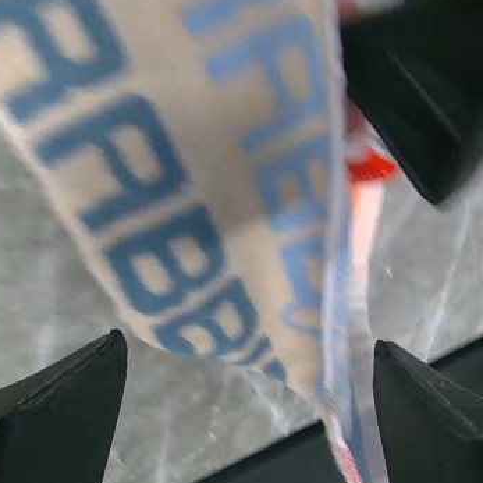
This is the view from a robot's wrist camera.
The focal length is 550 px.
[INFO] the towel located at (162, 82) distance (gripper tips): 9.1cm.
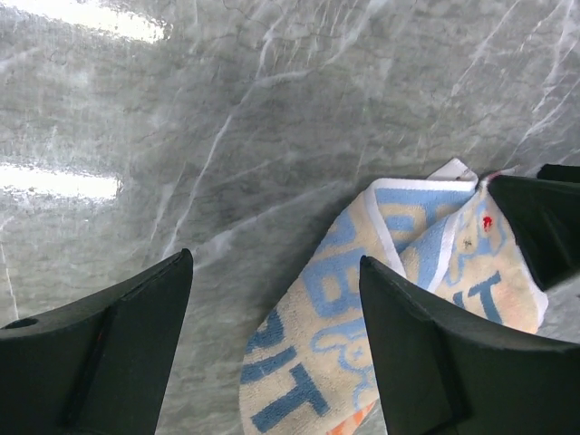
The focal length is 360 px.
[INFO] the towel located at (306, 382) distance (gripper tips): 10.2cm.
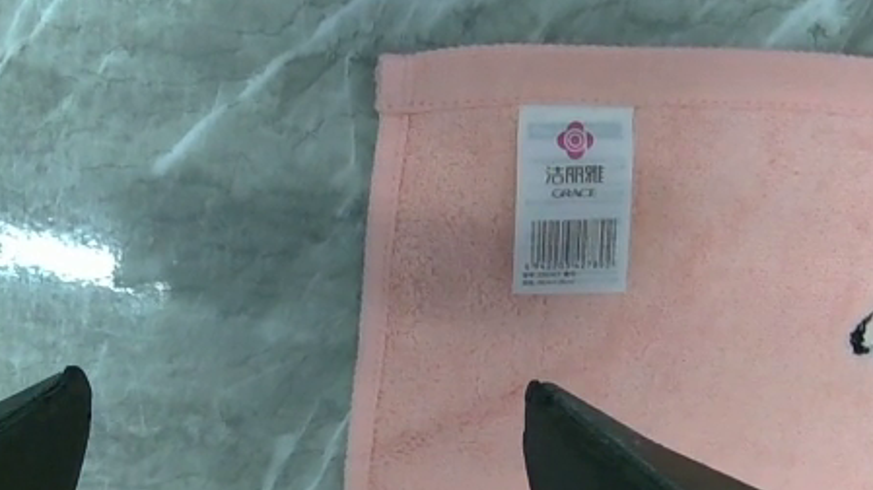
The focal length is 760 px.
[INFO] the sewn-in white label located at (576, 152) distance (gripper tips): 10.4cm.
